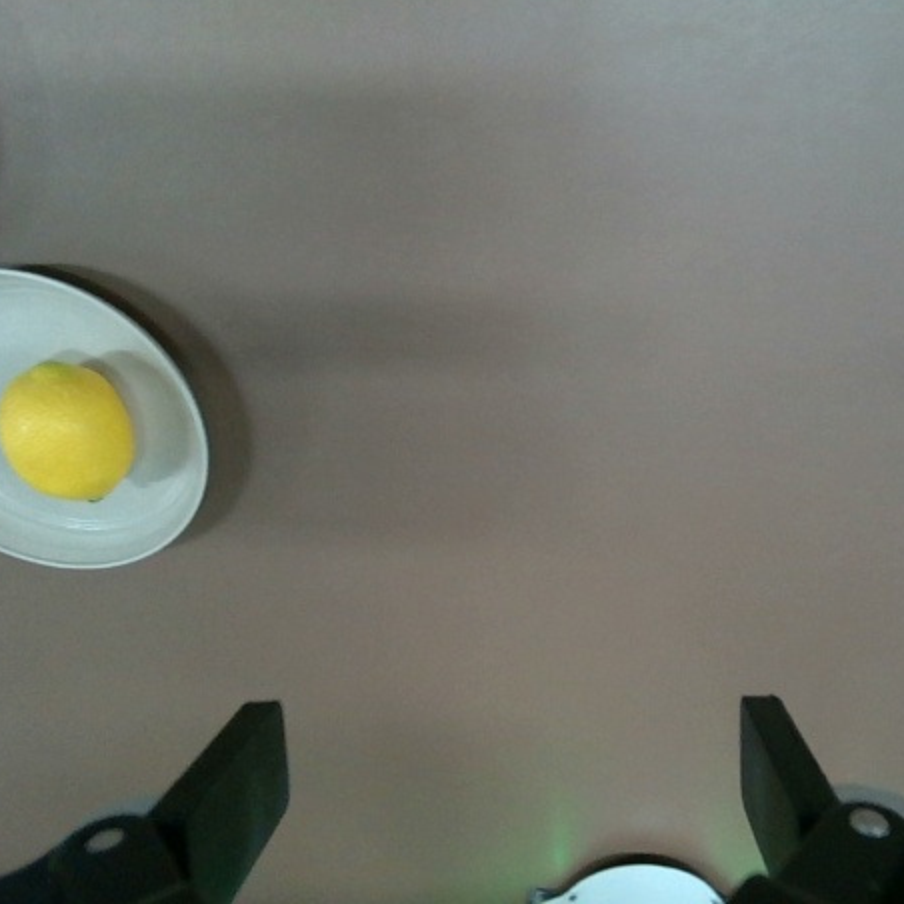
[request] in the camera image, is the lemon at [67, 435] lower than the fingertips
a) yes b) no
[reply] b) no
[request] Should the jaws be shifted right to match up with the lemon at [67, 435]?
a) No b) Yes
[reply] a) No
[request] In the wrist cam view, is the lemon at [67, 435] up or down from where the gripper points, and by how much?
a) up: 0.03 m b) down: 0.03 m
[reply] a) up: 0.03 m
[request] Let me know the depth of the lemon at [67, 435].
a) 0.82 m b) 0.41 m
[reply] b) 0.41 m
